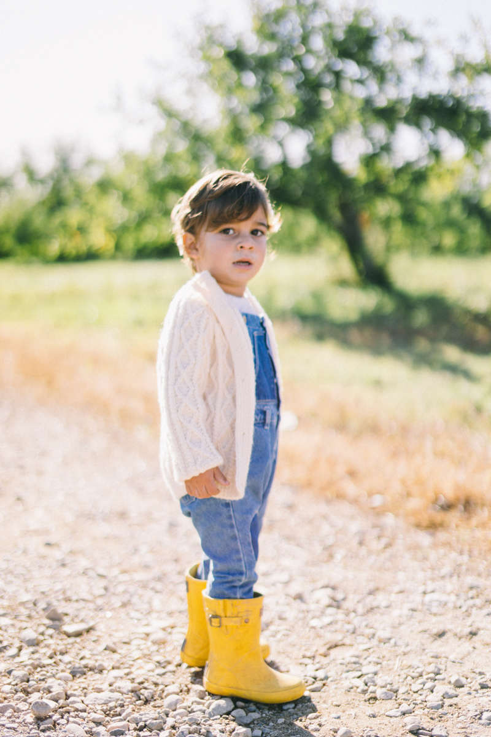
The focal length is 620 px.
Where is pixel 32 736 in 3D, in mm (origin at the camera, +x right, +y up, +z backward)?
(-662, -1146, -1937)

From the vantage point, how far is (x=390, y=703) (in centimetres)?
221

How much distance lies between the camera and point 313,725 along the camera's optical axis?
210 centimetres

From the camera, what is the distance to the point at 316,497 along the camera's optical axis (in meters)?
4.29

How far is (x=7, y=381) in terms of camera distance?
7312 mm

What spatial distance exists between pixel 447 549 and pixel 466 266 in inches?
581

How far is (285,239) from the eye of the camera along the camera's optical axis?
2256 centimetres

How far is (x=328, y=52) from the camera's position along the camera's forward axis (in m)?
12.3

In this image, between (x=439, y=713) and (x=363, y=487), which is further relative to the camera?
(x=363, y=487)

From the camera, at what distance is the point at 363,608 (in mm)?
2910

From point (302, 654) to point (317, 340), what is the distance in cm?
775

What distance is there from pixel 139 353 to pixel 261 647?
6388 mm

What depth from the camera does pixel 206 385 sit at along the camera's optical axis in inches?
88.2

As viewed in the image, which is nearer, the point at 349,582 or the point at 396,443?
the point at 349,582

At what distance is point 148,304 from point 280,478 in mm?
8710

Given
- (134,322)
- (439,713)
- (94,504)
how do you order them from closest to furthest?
(439,713) → (94,504) → (134,322)

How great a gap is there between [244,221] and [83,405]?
4.61 metres

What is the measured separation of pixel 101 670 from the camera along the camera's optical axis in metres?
2.37

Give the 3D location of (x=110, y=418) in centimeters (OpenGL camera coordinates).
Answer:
(-131, -49, -605)

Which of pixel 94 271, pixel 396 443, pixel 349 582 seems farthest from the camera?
pixel 94 271

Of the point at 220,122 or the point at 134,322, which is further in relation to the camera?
the point at 220,122

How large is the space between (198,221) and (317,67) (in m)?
11.6

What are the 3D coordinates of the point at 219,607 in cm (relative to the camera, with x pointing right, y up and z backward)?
(-9, -85, -222)
